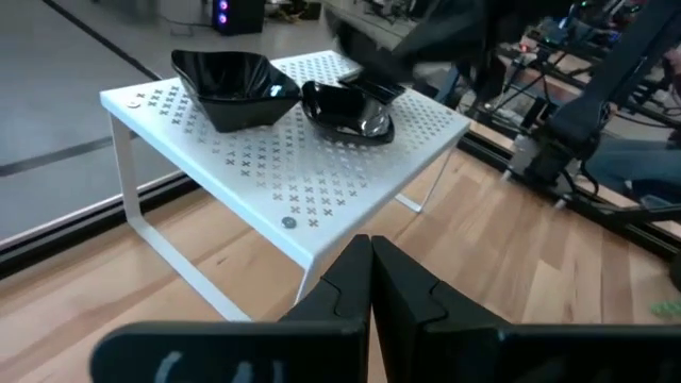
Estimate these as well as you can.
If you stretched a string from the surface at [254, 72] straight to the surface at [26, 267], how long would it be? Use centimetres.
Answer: 27.1cm.
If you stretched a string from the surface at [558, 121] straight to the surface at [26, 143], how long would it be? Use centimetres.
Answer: 210.5cm.
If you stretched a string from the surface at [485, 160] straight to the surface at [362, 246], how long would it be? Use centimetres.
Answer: 67.6cm.
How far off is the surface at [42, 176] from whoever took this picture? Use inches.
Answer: 57.8in.
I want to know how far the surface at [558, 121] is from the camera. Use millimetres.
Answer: 603mm.
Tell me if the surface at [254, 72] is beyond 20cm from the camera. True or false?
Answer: True.
